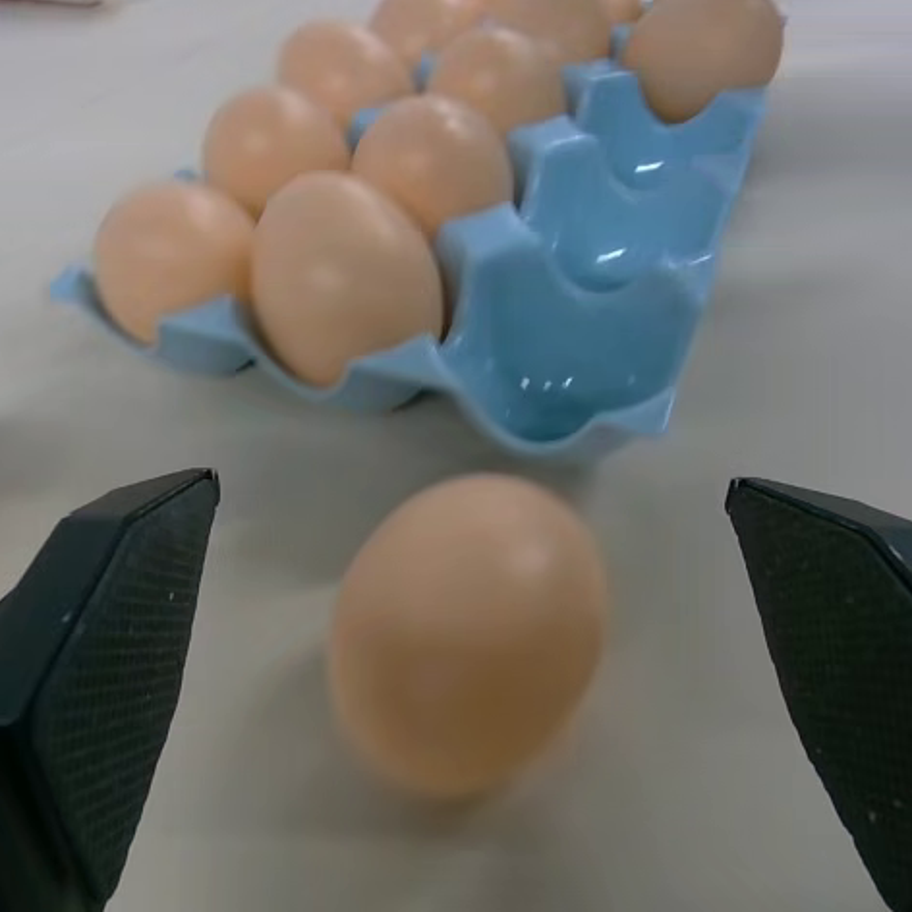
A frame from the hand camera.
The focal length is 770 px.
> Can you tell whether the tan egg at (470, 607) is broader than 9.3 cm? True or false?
false
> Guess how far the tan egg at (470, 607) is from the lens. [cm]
10.7 cm
